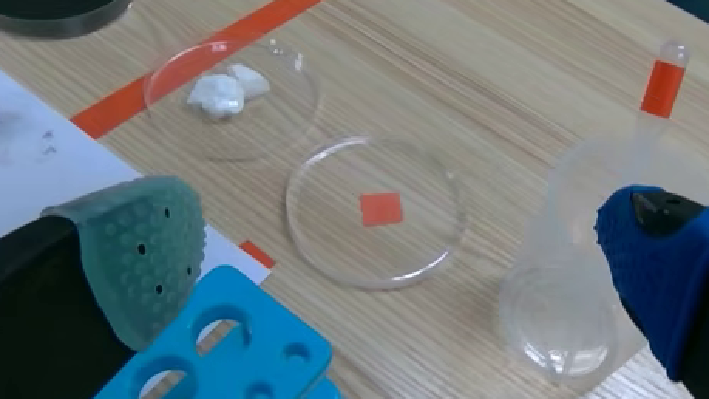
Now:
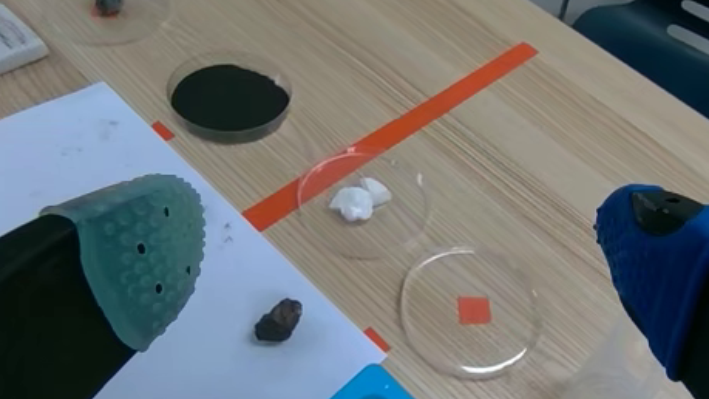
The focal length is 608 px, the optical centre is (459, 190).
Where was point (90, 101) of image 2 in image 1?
out of view
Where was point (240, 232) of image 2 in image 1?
[66, 141]
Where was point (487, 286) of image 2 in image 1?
[396, 181]
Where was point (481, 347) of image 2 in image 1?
[393, 251]
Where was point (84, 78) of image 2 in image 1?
out of view
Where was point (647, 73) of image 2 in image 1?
out of view
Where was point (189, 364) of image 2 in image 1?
out of view
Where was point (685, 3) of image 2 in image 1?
out of view
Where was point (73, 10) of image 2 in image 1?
out of view
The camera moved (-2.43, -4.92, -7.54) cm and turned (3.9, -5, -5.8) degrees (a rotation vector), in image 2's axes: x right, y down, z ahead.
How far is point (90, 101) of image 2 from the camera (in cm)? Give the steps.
Match in image 1: out of view, so can't triangulate
Estimated depth ≈ 43.0 cm
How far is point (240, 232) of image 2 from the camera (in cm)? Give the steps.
Match in image 1: (66, 141)
Lens distortion: small
Corrected for the turn = (66, 141) rotated by (-3.9, 5, 5.8) degrees = (143, 149)
Parallax in x = 143 - 240 = -97 px
Pixels from centre = 143 - 459 = -316 px
Depth = (focal length × move right - pixels from centre × move ahead) / parallax = (608 × (-2.43) - (-316) × (-7.54)) / (-97) = (-1477.44 - 2382.64) / (-97) = -3860.08 / (-97) = 39.8 cm
